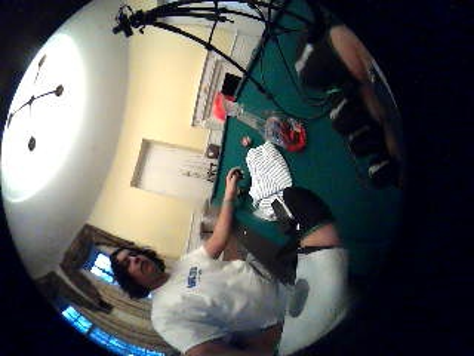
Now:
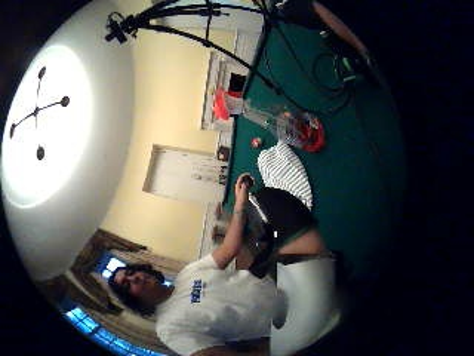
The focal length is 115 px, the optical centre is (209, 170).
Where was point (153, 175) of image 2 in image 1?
[142, 170]
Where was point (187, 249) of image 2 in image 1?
[174, 246]
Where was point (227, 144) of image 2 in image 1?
[217, 142]
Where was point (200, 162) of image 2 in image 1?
[189, 158]
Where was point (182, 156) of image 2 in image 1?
[172, 152]
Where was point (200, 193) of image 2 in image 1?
[188, 189]
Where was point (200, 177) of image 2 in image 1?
[189, 173]
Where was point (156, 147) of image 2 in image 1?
[146, 142]
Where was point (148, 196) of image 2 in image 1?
[137, 191]
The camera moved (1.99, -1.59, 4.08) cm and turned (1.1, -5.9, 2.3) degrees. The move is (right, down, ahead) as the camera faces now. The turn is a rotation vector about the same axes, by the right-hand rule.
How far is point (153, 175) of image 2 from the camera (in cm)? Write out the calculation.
Same point in image 1: (142, 170)
Lens distortion: too large to triangulate
Depth ≈ 327.0 cm
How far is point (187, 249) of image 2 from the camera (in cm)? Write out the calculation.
Same point in image 1: (174, 246)
Lens distortion: too large to triangulate
Depth ≈ 225.0 cm
